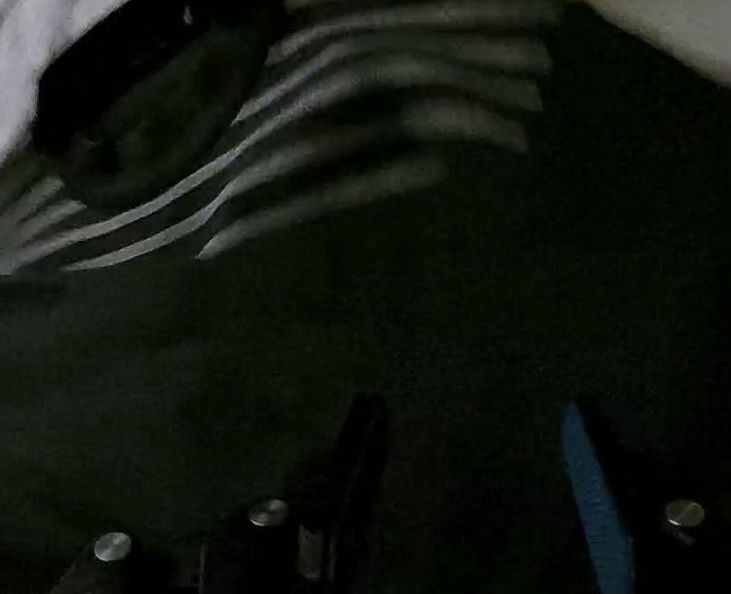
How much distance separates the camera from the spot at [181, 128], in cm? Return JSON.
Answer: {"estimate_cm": 22.5}
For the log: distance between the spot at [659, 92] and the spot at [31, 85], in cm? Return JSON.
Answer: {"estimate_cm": 37.1}
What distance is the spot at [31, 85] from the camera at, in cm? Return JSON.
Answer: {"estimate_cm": 29.8}
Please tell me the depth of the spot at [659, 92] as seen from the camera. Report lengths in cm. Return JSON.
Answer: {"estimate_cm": 15.3}
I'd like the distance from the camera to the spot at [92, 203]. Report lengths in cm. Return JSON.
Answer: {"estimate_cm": 25.2}
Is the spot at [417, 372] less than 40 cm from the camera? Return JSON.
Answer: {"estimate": true}
